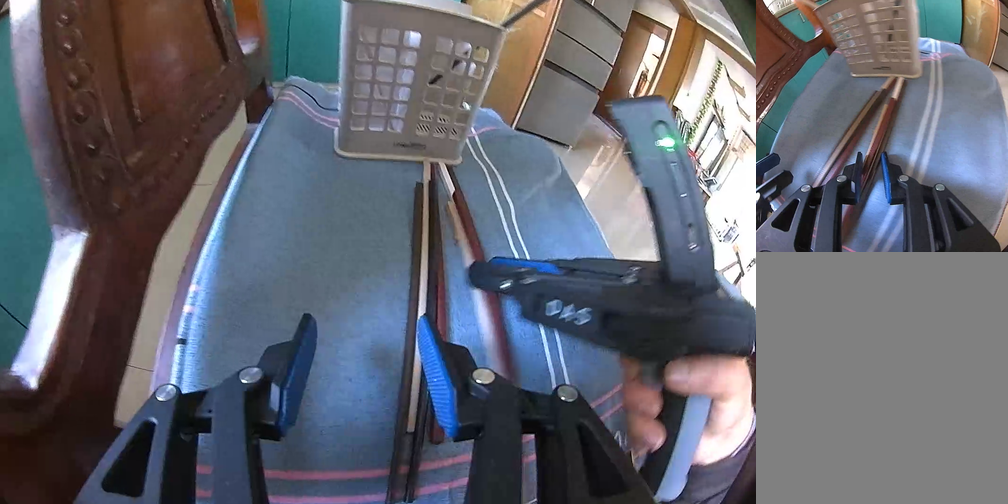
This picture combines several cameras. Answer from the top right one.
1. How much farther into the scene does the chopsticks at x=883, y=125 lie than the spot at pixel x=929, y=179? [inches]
around 1.5 inches
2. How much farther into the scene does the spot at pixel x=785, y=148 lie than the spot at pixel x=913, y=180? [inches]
around 2.8 inches
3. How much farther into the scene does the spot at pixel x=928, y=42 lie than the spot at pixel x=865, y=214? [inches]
around 4.1 inches
